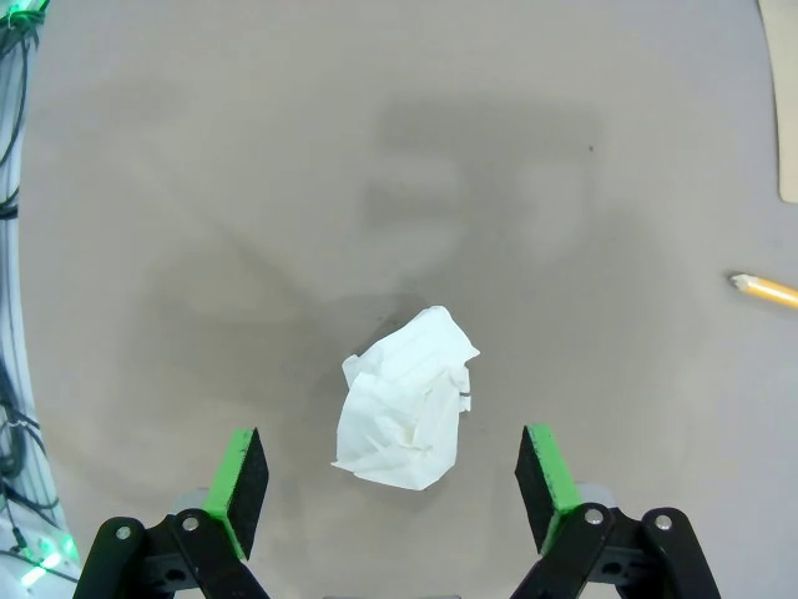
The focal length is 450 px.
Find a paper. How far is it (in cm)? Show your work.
Position in the image: (408, 383)
Endpoints: (391, 484), (418, 314)
Apparent size = sqrt((418 - 391)^2 + (484 - 314)^2) = 172 px
Real size ≈ 5.9 cm
Distance = focal length * real size / apparent size = 450 * 5.9 / 172 = 15.4 cm
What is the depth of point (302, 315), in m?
0.172
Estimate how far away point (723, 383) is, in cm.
16.0
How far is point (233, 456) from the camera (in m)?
0.114
